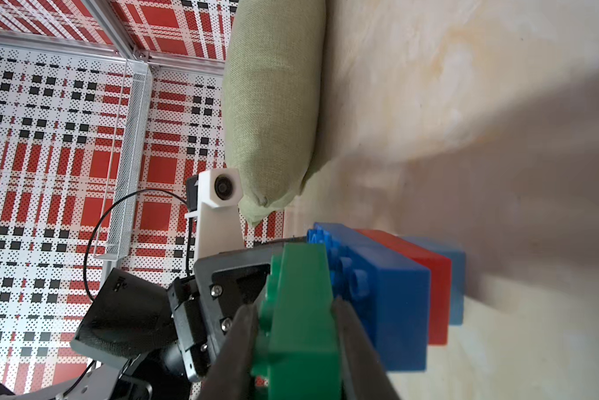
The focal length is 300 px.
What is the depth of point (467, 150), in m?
0.146
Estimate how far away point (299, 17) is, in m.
0.391
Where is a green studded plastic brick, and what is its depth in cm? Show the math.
Position in the image: (296, 355)
Endpoints: (258, 335), (337, 335)
Span in pixels = 337 − 258 = 79 px
Physical span ≈ 2.1 cm
Depth = focal length × physical span ÷ span in pixels = 300 × 2.1 ÷ 79 = 8.0 cm
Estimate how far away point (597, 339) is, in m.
0.087
